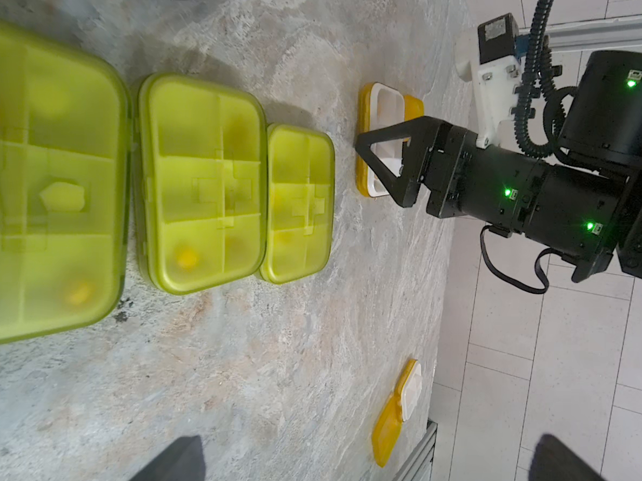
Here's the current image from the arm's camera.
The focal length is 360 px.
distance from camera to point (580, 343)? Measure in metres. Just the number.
0.569
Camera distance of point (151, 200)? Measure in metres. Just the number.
0.165
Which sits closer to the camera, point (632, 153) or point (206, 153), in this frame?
point (206, 153)
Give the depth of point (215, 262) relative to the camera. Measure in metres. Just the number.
0.193
